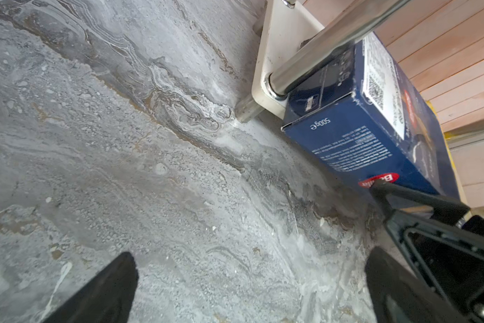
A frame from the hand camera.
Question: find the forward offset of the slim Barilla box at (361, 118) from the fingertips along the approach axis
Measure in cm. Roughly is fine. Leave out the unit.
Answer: 10

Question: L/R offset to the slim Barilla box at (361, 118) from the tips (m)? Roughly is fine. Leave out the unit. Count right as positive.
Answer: 0.08

